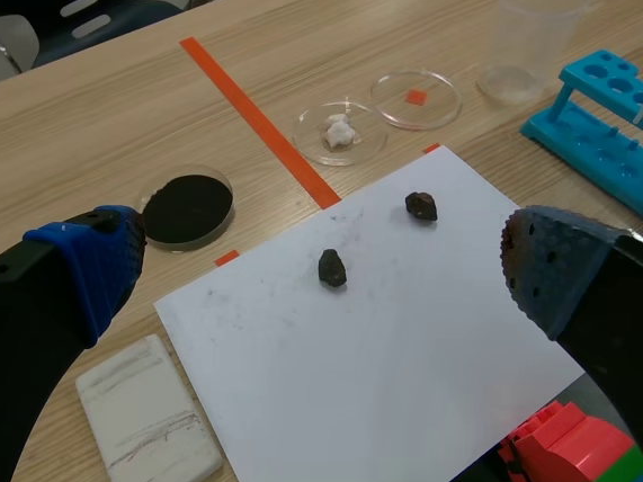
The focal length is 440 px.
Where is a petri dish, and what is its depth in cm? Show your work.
Position in the image: (416, 99)
Edges: (371, 100), (461, 100)
Size in the image = 461 − 371 = 90 px
Actual size ≈ 9.2 cm
Distance = focal length × actual size ÷ size in the image = 440 × 9.2 ÷ 90 = 45.0 cm
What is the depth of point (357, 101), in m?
0.464
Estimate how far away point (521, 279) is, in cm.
10.2
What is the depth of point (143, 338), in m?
0.313
